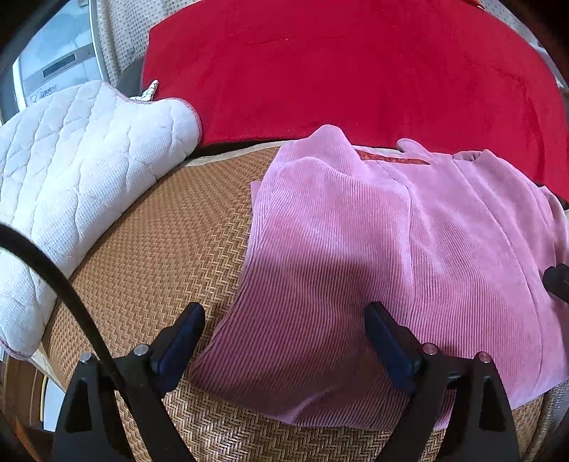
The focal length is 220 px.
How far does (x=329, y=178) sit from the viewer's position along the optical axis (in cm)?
17.8

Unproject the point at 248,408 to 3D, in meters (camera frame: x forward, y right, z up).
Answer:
(0.095, -0.020, -0.092)

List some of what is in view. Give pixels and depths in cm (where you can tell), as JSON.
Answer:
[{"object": "white quilted cushion", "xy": [71, 171]}, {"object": "red blanket", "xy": [338, 71], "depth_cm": 29.5}, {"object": "brown woven mat", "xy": [160, 242], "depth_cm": 23.6}]

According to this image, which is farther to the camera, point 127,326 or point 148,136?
point 148,136

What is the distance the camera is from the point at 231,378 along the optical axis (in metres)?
0.099

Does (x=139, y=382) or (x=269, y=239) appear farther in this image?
(x=269, y=239)

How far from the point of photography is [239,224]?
22.3cm

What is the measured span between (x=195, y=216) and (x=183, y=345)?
0.201m

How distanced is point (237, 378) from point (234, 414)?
32mm

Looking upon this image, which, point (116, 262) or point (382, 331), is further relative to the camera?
point (116, 262)

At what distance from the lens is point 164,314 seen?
16.9 cm

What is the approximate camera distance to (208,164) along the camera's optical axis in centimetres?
36.8

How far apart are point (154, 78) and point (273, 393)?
2.231ft

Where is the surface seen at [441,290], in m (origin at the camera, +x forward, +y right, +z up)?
(0.108, 0.098, -0.030)

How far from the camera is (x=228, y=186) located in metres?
0.283

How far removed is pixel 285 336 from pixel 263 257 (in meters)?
0.051

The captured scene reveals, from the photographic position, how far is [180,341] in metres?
0.080

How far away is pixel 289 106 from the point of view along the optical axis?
1.100ft
